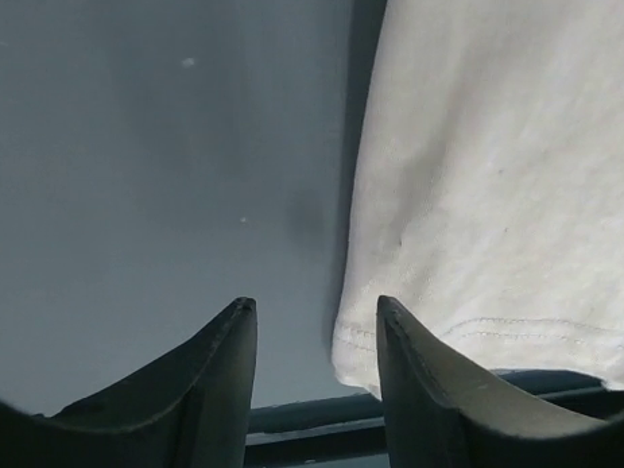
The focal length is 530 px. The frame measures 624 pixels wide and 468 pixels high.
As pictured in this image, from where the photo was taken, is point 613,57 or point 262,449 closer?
point 613,57

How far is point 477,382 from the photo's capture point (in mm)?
86

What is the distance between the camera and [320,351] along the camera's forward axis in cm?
20.7

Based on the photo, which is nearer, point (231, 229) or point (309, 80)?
point (309, 80)

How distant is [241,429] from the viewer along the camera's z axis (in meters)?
0.120

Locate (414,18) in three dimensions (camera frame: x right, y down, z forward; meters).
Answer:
(0.027, -0.056, 0.138)

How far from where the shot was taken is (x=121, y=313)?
19.0 centimetres

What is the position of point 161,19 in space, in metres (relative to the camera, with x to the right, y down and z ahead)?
(-0.040, -0.057, 0.139)

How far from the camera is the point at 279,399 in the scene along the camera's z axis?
0.220 meters

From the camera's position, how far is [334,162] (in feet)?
0.540

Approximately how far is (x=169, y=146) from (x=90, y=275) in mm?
57

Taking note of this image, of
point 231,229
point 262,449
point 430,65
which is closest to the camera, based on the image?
point 430,65

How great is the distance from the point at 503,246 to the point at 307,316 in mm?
74

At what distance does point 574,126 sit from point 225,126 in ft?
0.345

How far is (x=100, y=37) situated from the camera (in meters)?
0.140

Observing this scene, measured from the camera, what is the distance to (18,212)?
0.165 m

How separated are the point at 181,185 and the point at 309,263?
0.168 ft

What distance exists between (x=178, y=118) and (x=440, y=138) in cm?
7.8

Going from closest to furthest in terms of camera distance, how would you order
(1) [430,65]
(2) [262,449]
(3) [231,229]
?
(1) [430,65] → (3) [231,229] → (2) [262,449]

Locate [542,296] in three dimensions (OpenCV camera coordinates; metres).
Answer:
(0.086, 0.023, 0.194)

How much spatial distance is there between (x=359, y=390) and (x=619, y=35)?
0.157m

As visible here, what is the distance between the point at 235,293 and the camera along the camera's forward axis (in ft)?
0.620
